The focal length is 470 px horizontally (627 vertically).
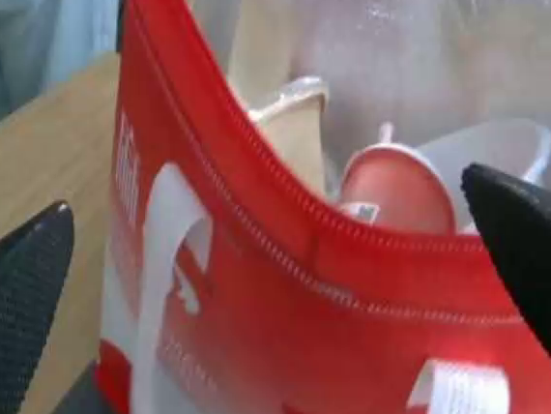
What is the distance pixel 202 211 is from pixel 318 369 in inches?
2.44

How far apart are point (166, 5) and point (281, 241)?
7.9 cm

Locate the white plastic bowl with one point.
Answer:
(497, 145)

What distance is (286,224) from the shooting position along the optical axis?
161mm

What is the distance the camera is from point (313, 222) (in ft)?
0.511

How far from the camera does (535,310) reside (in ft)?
0.336

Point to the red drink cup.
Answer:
[396,191]

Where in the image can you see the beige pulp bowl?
(294, 128)

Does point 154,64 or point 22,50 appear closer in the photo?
point 154,64

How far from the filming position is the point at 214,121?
6.51 inches

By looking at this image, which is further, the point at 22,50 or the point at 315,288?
the point at 22,50

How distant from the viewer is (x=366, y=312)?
0.535 feet

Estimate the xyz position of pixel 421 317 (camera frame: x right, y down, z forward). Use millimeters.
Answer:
(47, 26, 159)

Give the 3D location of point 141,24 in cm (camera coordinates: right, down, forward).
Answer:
(-5.4, -5.5, 18.4)

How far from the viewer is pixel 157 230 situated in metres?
0.190

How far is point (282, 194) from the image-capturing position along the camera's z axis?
15.7 centimetres

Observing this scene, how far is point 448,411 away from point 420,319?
0.080ft

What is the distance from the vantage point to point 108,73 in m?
0.591

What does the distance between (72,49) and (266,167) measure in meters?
0.791
